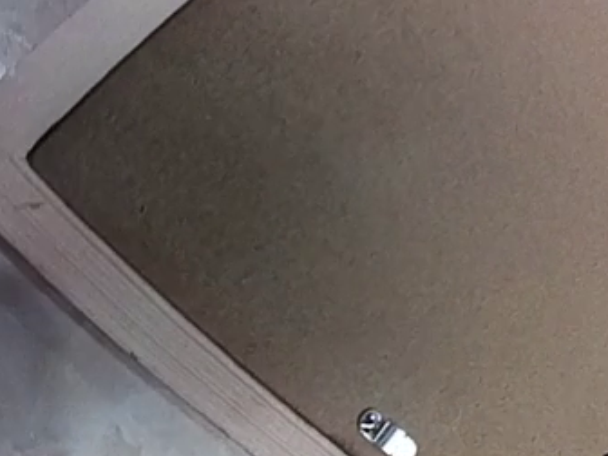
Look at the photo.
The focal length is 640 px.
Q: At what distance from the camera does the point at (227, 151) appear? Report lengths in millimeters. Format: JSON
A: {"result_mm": 160}
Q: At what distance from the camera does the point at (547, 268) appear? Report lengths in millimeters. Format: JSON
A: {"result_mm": 219}
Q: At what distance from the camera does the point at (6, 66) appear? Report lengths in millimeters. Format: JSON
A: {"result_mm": 140}
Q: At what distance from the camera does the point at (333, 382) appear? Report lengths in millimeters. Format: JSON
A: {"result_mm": 177}
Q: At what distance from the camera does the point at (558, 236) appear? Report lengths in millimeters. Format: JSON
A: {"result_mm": 222}
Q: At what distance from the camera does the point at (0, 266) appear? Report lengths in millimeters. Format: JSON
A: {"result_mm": 141}
